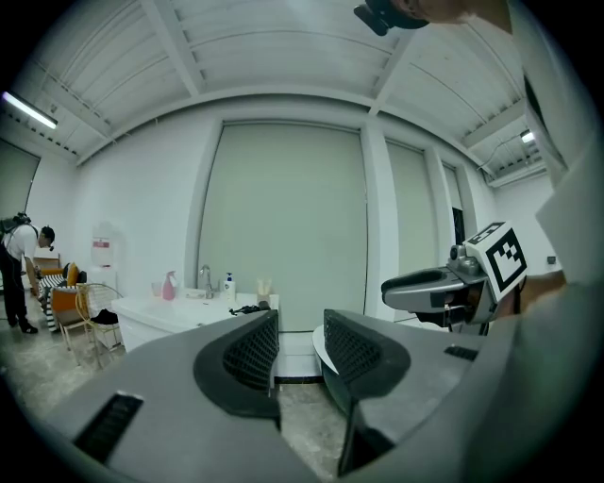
- In the actual world, pixel (x=415, y=259) is how far from the vanity seen at (x=179, y=317)?
A. 3.36 meters
B. 2.22 meters
- B. 2.22 meters
- pixel (x=179, y=311) or pixel (x=355, y=170) nearer to camera
A. pixel (x=179, y=311)
B. pixel (x=355, y=170)
- A. pixel (x=179, y=311)
- I want to know how far the vanity seen at (x=179, y=317) is from the camera.
A. 0.78 meters
B. 0.41 meters
- A. 0.78 meters
- Is distance camera to pixel (x=423, y=167) smaller than 0.99 meters?
A. No
B. Yes
- A. No
